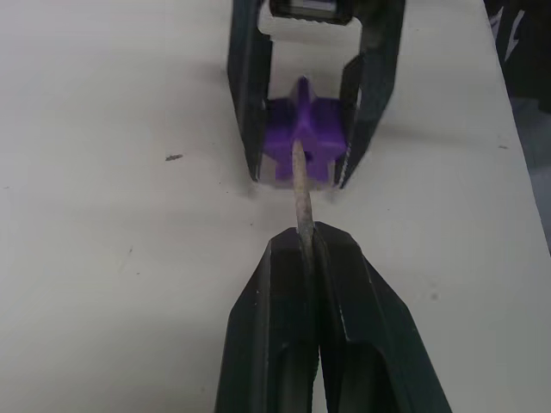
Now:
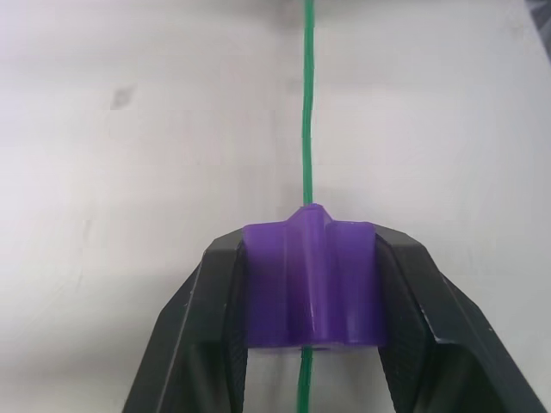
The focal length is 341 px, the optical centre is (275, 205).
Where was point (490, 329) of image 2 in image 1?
on the gripper
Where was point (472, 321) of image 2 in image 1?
on the gripper
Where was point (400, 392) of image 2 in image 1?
on the gripper
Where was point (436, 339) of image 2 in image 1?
on the gripper
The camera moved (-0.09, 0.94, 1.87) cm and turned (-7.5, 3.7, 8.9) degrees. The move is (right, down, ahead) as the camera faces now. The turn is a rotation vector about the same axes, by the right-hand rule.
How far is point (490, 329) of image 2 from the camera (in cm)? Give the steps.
In image 1: it moves with the camera, so can't triangulate
Estimated depth: about 6.0 cm
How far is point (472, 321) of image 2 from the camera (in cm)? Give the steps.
In image 1: it moves with the camera, so can't triangulate
Estimated depth: about 6.0 cm
